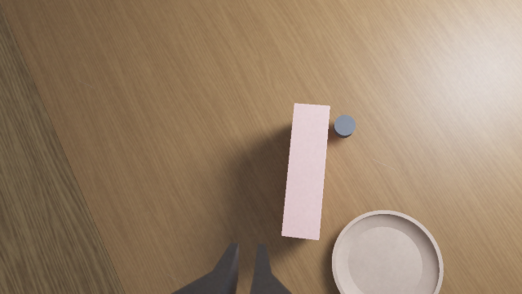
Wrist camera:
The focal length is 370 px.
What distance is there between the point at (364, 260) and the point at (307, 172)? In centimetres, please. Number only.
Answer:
15
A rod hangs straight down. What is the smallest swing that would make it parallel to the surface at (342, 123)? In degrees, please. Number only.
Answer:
90
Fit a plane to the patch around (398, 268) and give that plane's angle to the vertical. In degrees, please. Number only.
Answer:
90
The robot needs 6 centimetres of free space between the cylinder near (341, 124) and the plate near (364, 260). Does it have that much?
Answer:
yes
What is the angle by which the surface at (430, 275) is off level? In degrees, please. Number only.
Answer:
28
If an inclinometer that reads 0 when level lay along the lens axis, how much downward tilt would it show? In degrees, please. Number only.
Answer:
79
